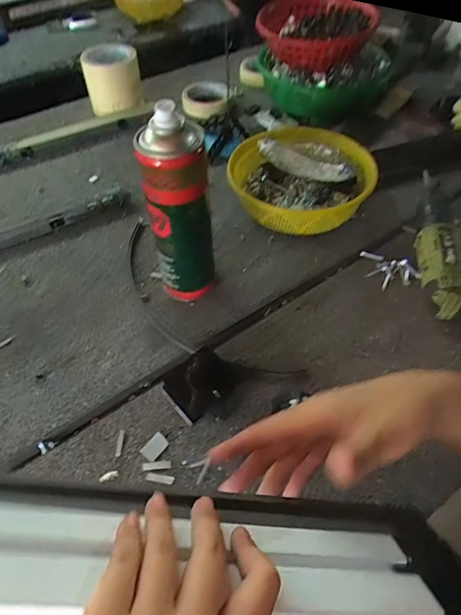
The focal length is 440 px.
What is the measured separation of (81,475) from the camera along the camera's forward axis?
41.2 cm

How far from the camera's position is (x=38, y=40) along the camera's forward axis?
132.1 cm

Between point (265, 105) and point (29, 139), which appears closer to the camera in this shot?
point (29, 139)

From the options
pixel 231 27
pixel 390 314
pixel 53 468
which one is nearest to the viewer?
pixel 53 468

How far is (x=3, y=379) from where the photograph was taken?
470 millimetres

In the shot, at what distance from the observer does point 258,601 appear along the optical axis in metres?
0.206

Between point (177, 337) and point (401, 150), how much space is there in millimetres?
508

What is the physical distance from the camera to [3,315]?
522 millimetres

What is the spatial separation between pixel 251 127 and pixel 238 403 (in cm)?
59.4

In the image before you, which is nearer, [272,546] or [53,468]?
[272,546]

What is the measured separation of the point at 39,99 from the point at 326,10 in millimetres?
864

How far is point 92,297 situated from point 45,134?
42.1cm

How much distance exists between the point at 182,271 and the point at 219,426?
17.2 cm

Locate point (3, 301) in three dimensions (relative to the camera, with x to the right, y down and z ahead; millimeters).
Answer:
(-274, -7, 534)

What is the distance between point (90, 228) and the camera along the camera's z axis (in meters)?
0.617

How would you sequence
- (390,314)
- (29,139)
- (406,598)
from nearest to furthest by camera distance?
(406,598) → (390,314) → (29,139)

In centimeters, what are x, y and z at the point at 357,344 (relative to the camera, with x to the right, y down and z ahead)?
(14.2, 4.1, 49.7)

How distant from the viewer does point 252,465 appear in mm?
315

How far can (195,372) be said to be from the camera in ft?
1.478

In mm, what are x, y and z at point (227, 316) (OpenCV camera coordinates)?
(-3, 11, 522)

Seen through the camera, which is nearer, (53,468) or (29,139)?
(53,468)

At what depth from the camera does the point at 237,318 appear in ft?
1.700

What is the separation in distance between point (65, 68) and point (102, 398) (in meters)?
1.112
